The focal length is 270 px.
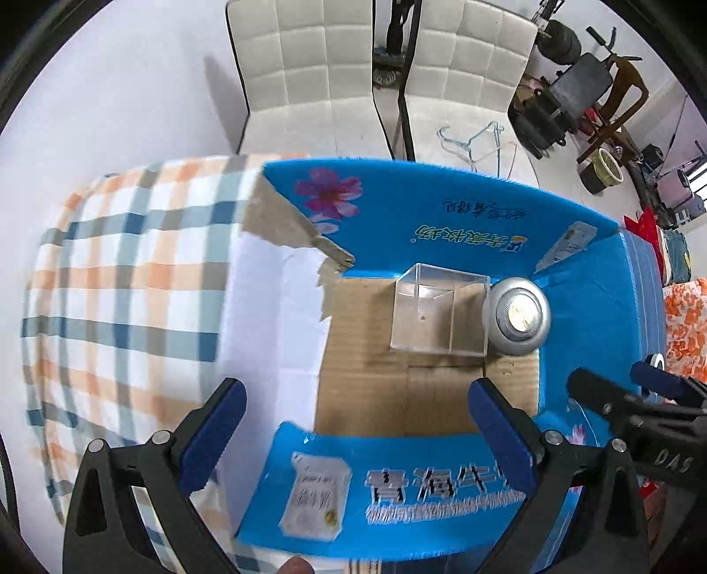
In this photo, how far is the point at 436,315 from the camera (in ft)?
0.820

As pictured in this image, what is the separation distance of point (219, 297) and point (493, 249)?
266 millimetres

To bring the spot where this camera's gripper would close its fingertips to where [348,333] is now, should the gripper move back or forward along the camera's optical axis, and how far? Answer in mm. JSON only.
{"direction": "forward", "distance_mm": 113}

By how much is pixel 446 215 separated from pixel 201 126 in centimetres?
88.4

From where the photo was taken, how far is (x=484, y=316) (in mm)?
203

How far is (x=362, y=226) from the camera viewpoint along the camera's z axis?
0.674 ft

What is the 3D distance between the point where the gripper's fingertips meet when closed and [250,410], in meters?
0.086

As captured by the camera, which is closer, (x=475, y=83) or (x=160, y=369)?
(x=160, y=369)

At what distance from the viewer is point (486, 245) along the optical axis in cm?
21.6

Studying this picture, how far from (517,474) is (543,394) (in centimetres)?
23.5

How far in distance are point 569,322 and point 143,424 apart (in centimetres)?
48.5

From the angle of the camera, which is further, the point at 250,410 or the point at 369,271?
the point at 369,271

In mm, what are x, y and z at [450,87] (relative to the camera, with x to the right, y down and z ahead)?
(309, -694, 643)

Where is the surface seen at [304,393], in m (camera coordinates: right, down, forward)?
(-0.044, 0.081, 0.223)

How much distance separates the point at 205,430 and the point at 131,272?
0.961 ft

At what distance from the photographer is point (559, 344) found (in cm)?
22.5

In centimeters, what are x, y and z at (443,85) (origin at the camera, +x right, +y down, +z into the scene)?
(28.6, -69.5, 63.9)

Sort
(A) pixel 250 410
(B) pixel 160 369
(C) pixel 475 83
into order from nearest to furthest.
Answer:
1. (A) pixel 250 410
2. (B) pixel 160 369
3. (C) pixel 475 83

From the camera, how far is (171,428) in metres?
0.220

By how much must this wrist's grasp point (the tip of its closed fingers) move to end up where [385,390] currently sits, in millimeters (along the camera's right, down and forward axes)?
(28, 47, 105)

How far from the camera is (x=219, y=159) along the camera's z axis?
282 millimetres

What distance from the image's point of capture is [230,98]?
742mm

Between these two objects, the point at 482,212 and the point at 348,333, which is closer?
the point at 482,212

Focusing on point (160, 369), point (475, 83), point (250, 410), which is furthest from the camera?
point (475, 83)

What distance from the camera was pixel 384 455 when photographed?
0.206m

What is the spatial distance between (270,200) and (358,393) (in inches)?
6.90

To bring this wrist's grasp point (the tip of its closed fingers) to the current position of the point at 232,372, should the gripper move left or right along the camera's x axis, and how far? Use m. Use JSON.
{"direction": "left", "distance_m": 0.072}
